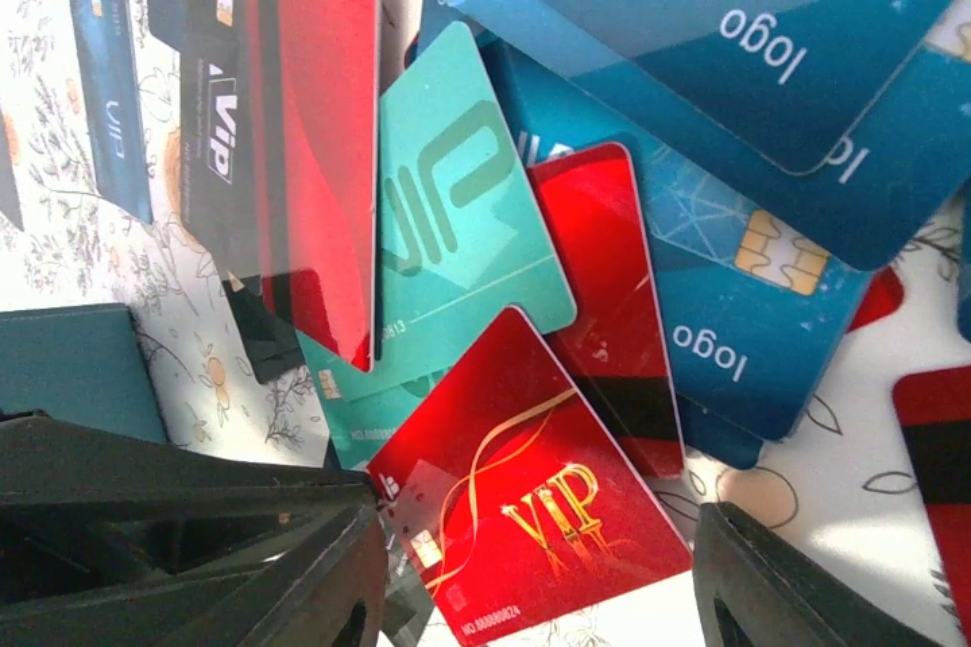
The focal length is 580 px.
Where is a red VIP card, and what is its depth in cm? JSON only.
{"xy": [534, 529], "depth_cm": 11.7}
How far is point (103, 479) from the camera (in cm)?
12.2
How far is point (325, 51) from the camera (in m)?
0.12
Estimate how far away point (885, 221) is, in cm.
6.5
